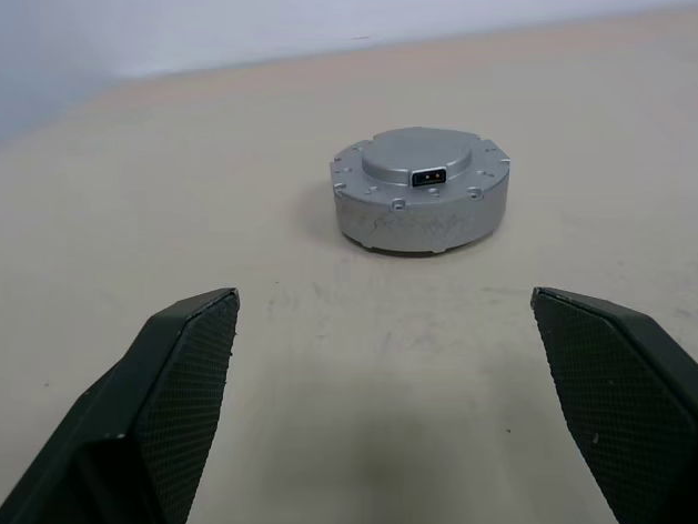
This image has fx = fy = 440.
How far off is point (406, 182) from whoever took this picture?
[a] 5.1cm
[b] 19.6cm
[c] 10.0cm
b
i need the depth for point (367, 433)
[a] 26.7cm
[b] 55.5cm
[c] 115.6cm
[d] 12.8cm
d
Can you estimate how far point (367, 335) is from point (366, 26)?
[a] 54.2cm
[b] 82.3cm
a
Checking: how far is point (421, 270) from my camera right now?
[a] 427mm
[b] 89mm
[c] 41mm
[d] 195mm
d
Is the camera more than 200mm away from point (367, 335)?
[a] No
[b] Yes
a
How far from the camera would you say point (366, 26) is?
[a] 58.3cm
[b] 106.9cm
a
